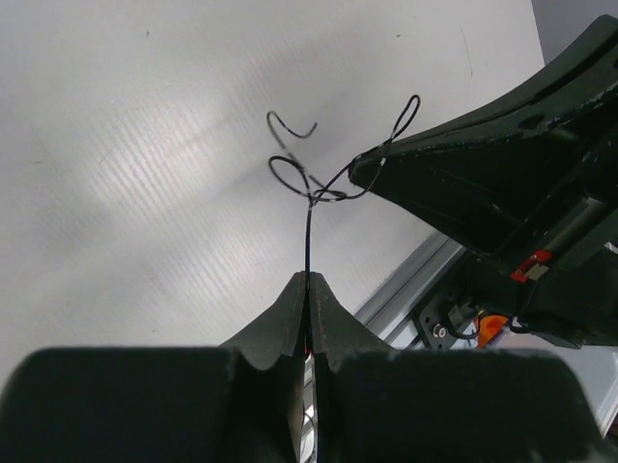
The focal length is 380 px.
**Can you tell how far pixel <265, 273> is from the camera?**
approximately 288 millimeters

**Can you tell how far pixel <107, 325> is from the camera?**
approximately 233 millimeters

**Can you tell how far pixel <165, 31> is from the camera?**
approximately 232 millimeters

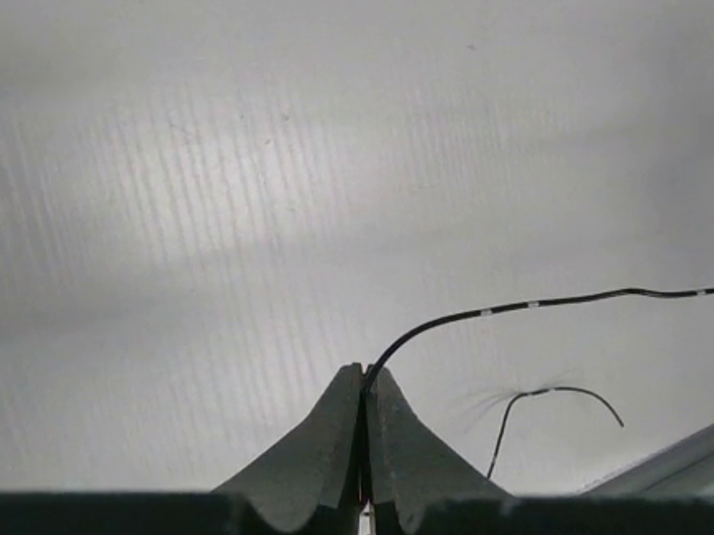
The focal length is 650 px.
**Can you tell how far pixel <327, 2> is from the camera?**
approximately 238 millimeters

**Can you tell how far pixel <345, 112> is from the camera?**
approximately 246 millimeters

**Can you tell how far pixel <516, 427> is from the camera?**
approximately 304 millimeters

